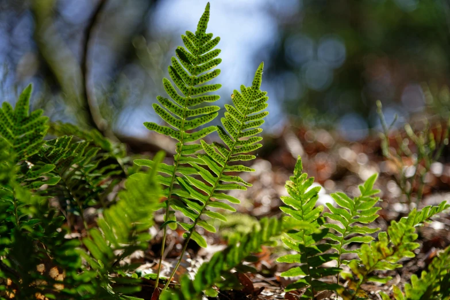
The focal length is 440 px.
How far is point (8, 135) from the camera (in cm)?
32.3
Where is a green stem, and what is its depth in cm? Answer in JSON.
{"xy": [209, 195], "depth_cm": 39.6}
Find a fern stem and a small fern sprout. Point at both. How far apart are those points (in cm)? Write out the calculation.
Fern stem: at (173, 175), depth ≈ 39.9 cm
Small fern sprout: at (307, 236), depth ≈ 36.4 cm
Difference in the image plane ≈ 12.5 cm
Depth difference = 39.9 - 36.4 = 3.5 cm
Distance = sqrt(difference in the image plane^2 + depth difference^2) = sqrt(12.5^2 + 3.5^2) = 13.0 cm
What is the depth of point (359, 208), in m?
0.362
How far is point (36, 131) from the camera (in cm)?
32.7
